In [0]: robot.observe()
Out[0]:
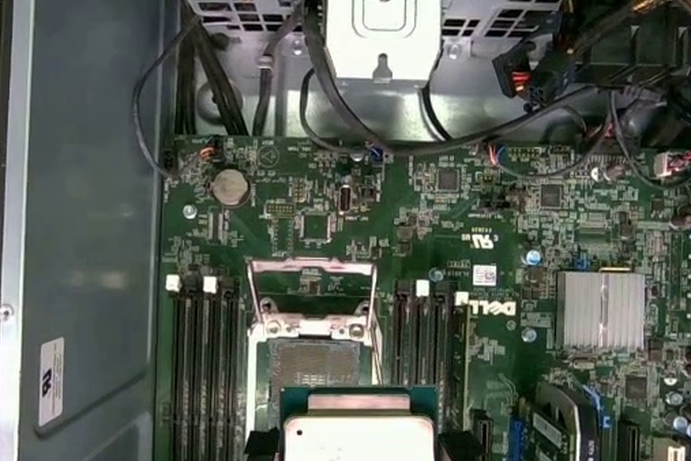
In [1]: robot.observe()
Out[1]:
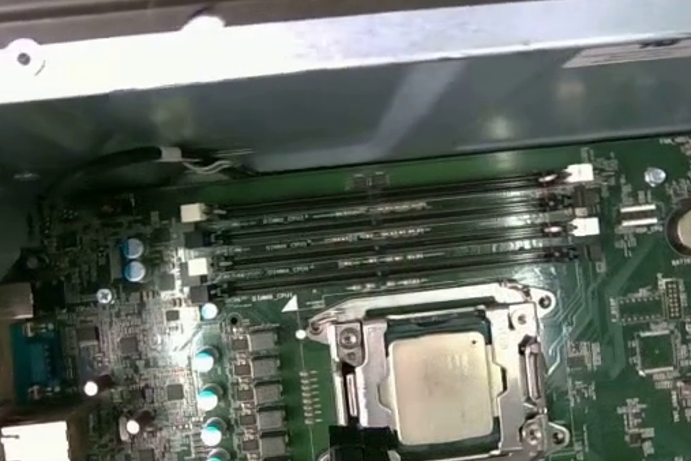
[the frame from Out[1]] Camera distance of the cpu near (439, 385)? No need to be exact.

I'd estimate 211 mm.

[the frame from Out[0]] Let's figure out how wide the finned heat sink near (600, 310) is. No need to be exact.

I'd put it at 46 mm.

